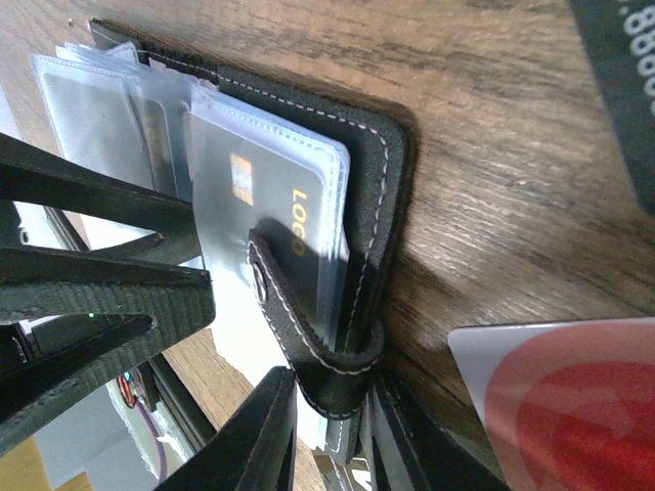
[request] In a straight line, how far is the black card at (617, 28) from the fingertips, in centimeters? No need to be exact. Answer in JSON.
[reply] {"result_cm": 8}
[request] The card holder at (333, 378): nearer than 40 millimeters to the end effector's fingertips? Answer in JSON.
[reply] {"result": true}
